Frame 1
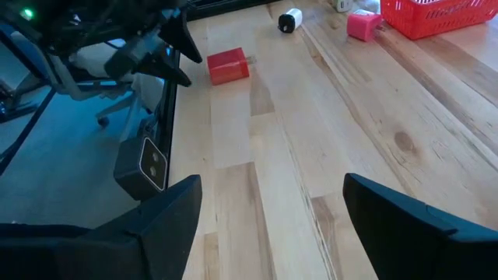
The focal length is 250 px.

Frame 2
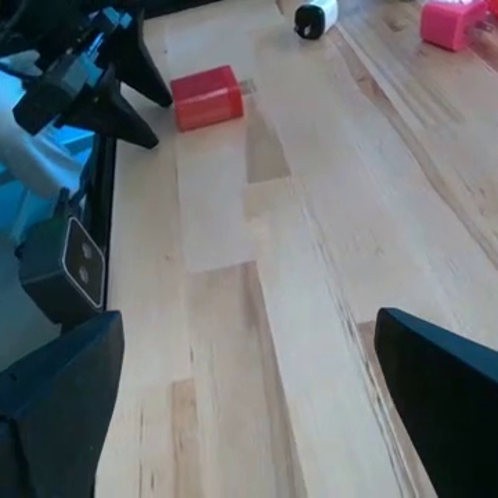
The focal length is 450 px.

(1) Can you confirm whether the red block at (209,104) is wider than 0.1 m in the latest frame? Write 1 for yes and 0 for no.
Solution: 0
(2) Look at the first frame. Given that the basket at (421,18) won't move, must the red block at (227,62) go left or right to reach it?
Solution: right
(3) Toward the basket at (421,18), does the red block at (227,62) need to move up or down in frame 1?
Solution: up
